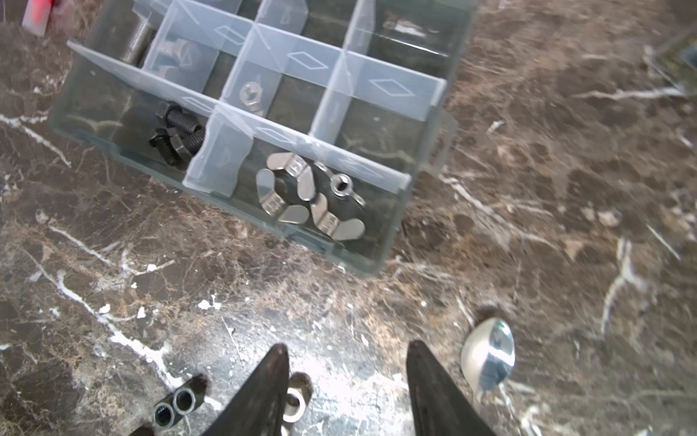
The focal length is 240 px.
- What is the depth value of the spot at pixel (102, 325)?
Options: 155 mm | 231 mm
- 231 mm
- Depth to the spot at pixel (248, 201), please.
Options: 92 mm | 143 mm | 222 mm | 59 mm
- 222 mm
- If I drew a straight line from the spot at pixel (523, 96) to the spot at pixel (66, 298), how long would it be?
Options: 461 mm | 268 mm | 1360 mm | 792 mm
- 461 mm
